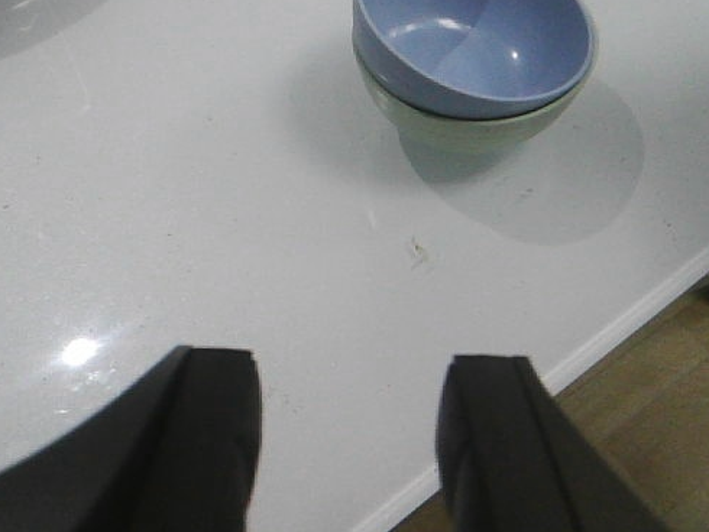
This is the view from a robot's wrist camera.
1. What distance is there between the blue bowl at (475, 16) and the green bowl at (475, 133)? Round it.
Approx. 5 inches
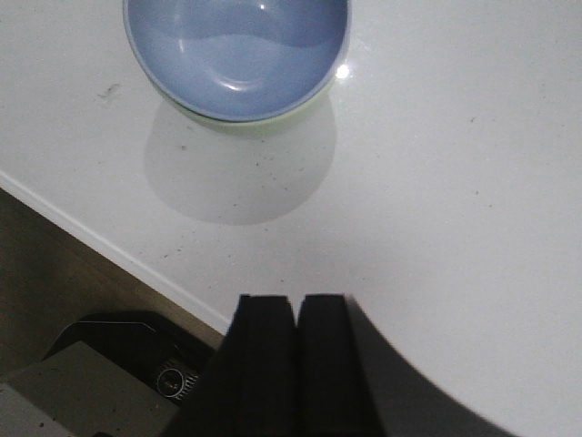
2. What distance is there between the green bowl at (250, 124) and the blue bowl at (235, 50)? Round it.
Approx. 4 inches
